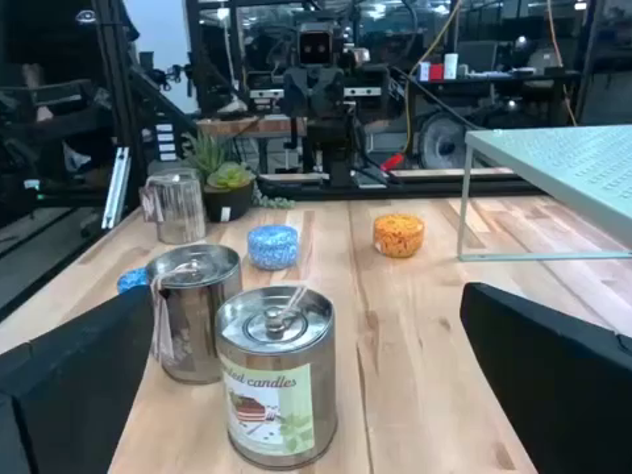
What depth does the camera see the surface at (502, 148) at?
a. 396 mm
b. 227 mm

a

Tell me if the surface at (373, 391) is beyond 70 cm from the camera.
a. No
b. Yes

a

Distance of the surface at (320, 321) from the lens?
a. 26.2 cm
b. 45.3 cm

a

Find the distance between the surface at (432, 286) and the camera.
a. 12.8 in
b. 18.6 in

b

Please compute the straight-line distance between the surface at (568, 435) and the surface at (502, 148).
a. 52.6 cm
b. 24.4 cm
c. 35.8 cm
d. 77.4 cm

c

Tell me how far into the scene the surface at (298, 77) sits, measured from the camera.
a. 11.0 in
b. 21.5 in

b

